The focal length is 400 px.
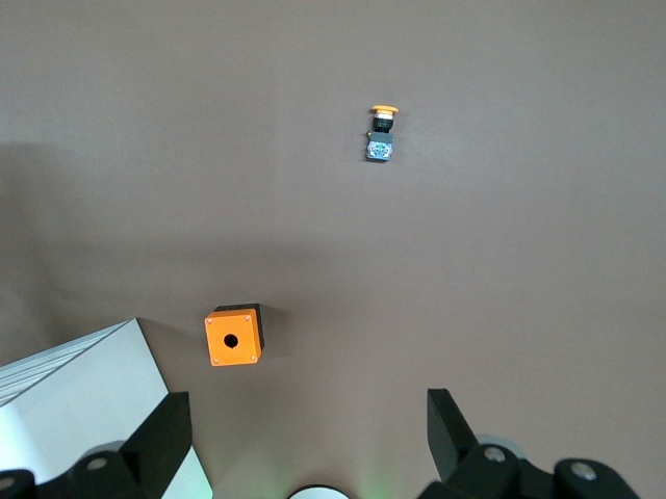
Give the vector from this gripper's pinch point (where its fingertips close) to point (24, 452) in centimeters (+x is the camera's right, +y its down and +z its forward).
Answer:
(-29.5, 13.9, 23.0)

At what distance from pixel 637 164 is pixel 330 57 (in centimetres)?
49.7

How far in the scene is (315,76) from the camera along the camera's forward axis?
1.980 ft

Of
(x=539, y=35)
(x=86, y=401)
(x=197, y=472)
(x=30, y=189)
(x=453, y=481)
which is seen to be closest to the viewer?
(x=453, y=481)

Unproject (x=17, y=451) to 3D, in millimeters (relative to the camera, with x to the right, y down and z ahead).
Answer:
(-312, 197, 392)

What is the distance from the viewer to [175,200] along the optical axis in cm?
63.9

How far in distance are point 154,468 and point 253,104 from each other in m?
0.576

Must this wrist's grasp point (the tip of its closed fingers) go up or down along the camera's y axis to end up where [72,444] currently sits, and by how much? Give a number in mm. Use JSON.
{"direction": "down", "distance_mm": 158}

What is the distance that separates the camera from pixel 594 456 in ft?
2.282

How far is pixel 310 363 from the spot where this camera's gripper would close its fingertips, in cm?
53.2

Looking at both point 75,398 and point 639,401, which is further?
point 639,401

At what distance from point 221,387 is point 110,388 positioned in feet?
0.617

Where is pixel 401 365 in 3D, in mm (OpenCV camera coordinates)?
(111, 192, 676)

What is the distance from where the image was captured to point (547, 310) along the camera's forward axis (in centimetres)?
65.5

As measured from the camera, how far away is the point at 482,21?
585 millimetres

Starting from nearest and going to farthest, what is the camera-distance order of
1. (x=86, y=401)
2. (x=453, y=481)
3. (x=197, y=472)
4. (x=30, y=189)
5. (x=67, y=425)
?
(x=453, y=481)
(x=67, y=425)
(x=86, y=401)
(x=30, y=189)
(x=197, y=472)

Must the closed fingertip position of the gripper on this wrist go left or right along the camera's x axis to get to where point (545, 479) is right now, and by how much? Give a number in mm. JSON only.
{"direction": "right", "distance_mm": 64}

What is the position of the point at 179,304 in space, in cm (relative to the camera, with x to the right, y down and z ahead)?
(-25.9, 8.8, 66.7)

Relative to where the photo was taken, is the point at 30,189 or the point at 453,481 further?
the point at 30,189

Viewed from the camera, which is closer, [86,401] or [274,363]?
[86,401]

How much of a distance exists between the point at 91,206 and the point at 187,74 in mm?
262

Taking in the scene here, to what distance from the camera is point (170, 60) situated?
0.604 metres

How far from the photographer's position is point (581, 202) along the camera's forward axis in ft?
2.049

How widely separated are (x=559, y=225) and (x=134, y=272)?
68.9cm

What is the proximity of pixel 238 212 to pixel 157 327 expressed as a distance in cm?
24.2

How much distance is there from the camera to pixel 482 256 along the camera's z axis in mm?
643

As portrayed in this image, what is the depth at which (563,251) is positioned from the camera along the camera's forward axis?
0.638m
